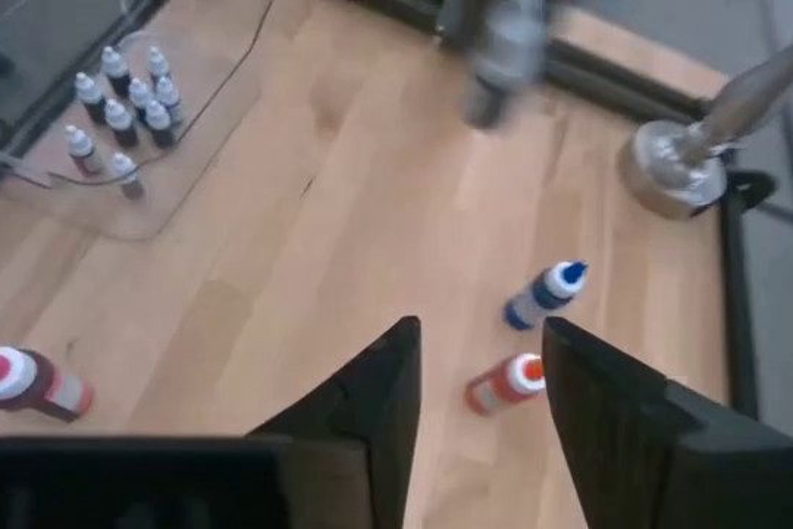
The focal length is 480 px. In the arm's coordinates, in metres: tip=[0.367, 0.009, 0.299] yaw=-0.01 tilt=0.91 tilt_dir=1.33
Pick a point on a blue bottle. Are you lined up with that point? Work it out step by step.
Blue bottle: at (547, 294)
Where the gripper would land if lowered straight down: (331, 476)
Offset right in the picture: about 0.157 m
Offset up in the picture: about 0.137 m
Picture right, in the arm's axes = (cos(yaw), sin(yaw)) = (cos(-0.01), sin(-0.01)) = (1.000, -0.010)
Picture up, in the arm's axes = (-sin(yaw), cos(yaw)) = (0.010, 1.000)
Move = offset right * picture right + offset up * picture up = 0.157 * (1.000, -0.010) + 0.137 * (0.010, 1.000) = (0.158, 0.135) m
Goal = tip + move = (0.367, 0.009) + (0.158, 0.135) = (0.525, 0.144) m
Length of the move = sqrt(0.158^2 + 0.135^2) = 0.208 m
Lined up (within 0.02 m)? 0.208 >= 0.02, so no
